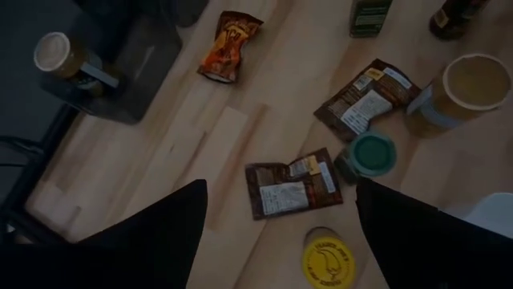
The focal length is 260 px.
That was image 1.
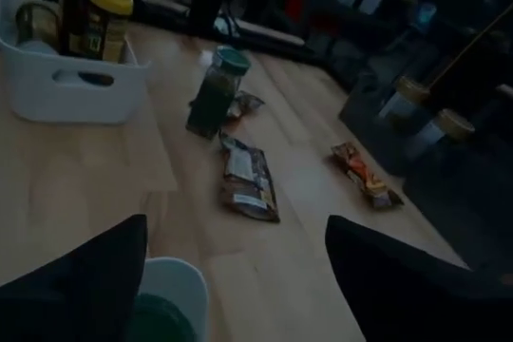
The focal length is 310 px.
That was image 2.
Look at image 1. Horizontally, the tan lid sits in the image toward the left.
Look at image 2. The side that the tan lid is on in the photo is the right.
